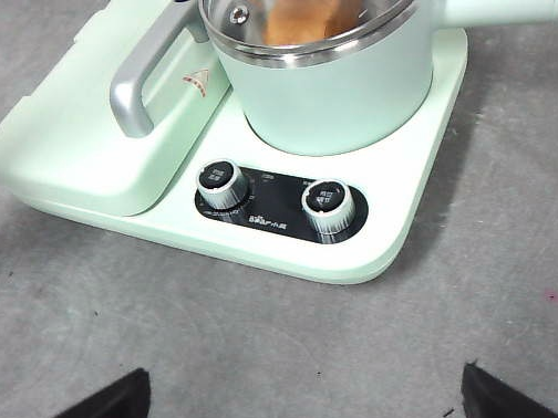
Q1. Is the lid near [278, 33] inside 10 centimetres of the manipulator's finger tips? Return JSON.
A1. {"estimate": false}

